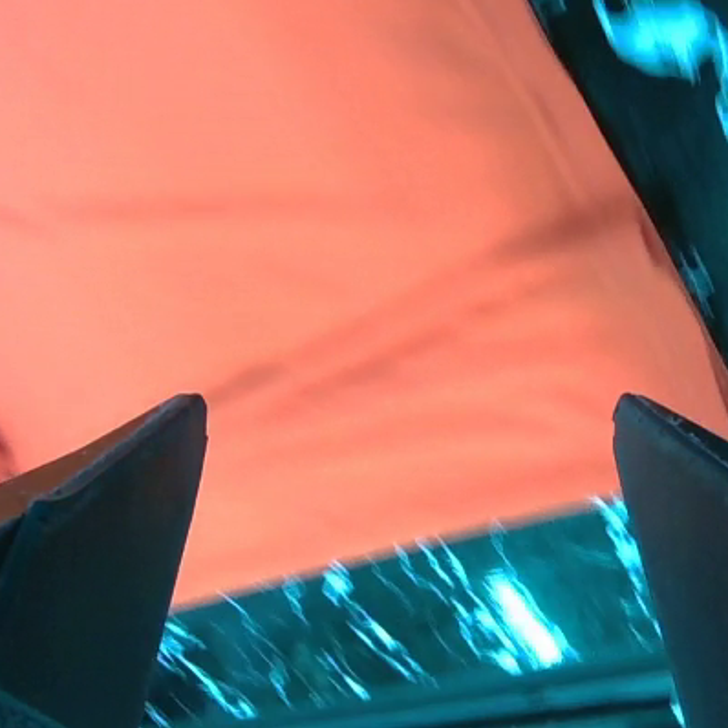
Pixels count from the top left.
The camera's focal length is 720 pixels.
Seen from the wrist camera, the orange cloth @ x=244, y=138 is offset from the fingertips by 6.3 cm to the left.
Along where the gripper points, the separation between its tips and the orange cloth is 14.7 cm.
